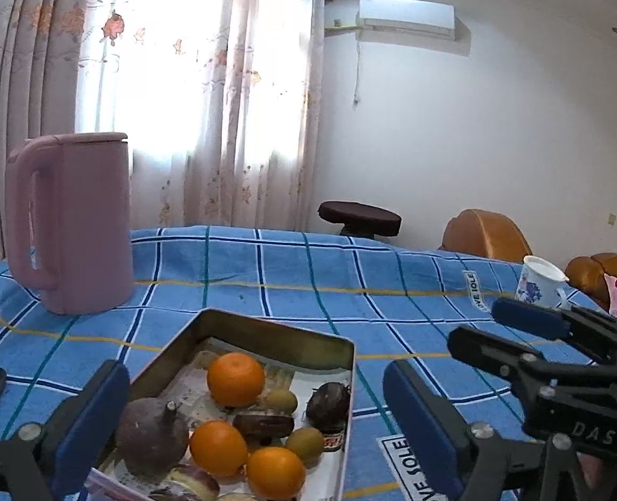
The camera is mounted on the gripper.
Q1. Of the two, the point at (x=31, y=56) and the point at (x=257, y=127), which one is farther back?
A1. the point at (x=257, y=127)

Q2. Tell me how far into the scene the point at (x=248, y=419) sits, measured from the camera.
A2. 19.3 cm

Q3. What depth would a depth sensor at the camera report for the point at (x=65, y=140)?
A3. 25.0 cm

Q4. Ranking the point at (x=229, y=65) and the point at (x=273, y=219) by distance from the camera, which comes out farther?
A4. the point at (x=273, y=219)

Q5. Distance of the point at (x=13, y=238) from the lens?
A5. 21.4 cm

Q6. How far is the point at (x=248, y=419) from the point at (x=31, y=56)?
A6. 98.0 cm

